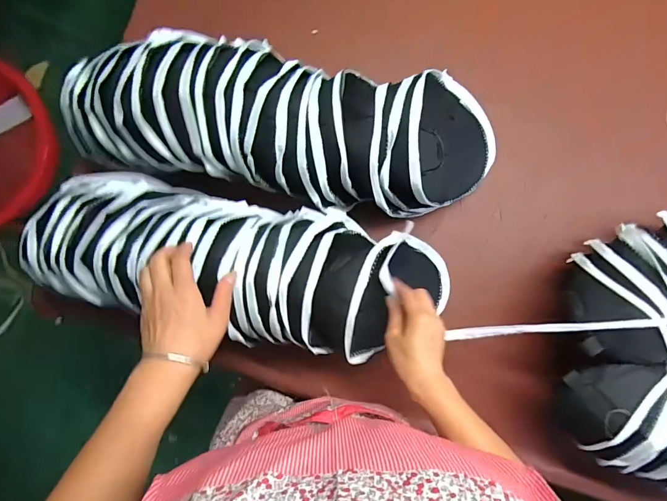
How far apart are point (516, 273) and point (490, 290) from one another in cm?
5.0

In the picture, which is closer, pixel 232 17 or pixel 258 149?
pixel 258 149

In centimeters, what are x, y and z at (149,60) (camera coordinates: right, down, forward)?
(-24.3, -25.1, 49.6)

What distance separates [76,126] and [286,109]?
0.315 m

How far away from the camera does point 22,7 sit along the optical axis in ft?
4.223

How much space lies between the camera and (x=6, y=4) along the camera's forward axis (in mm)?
1246

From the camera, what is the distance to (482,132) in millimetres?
626

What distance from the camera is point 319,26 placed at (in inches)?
27.26

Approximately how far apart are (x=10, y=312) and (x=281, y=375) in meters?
1.260

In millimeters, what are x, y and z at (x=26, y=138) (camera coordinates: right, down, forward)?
(-1054, -383, 1277)

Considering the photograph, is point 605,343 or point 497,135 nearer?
point 605,343

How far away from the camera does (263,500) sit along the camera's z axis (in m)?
0.239

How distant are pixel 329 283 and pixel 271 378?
22.8 centimetres

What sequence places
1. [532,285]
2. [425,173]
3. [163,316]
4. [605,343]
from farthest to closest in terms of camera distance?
[532,285] → [425,173] → [605,343] → [163,316]

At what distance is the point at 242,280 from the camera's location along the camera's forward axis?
0.473 metres

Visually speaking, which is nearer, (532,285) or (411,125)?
(411,125)

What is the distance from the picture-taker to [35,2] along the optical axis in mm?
1312

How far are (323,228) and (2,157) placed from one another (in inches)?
53.25

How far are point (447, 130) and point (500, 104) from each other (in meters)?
0.113

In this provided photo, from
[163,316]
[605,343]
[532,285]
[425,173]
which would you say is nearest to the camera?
[163,316]

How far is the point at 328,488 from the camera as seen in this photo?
249 millimetres

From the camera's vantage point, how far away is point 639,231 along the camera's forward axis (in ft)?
1.706

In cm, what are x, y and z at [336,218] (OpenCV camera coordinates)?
(0.4, -4.6, 55.1)
